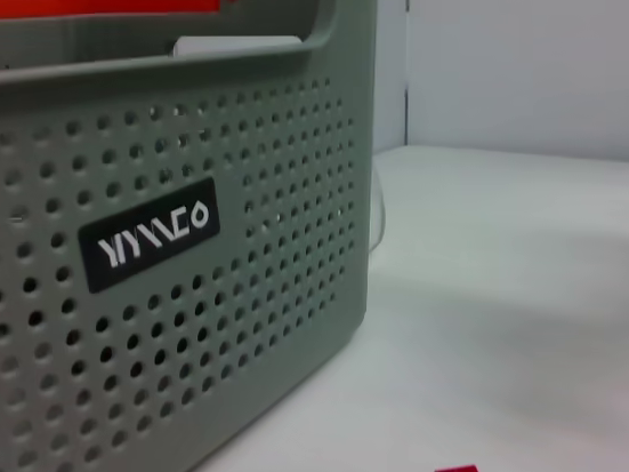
Nearer to camera: point [134, 274], or point [251, 285]?
point [134, 274]

Which is farther from the spot the photo was taken from, point [433, 326] or point [627, 96]?
point [627, 96]

Estimate the extra distance from the camera to point [216, 252] compared with point [73, 191]. Report lengths in metres.
0.053 metres

Checking: how far is point [548, 71] from my camera right now (metres)?
0.781 metres

What is the true 3D distance from point [627, 96] to point [73, 191] (metres)?
0.691 metres

Please estimate how far point [134, 274] lies from point [433, 326]. Report lengths in metres.
0.210 metres

